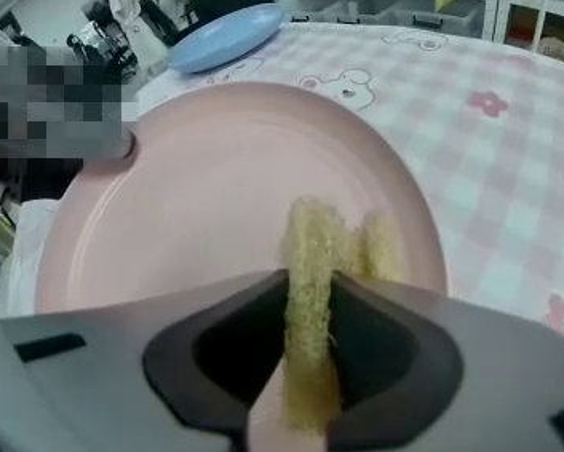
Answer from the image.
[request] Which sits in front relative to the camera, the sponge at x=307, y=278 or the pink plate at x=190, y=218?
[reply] sponge
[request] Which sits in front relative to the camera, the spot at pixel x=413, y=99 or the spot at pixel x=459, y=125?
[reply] spot at pixel x=459, y=125
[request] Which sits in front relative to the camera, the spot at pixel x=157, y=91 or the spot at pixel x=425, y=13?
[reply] spot at pixel x=157, y=91
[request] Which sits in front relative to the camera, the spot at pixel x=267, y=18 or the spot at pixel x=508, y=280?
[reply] spot at pixel x=508, y=280
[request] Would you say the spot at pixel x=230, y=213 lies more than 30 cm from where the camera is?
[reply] no
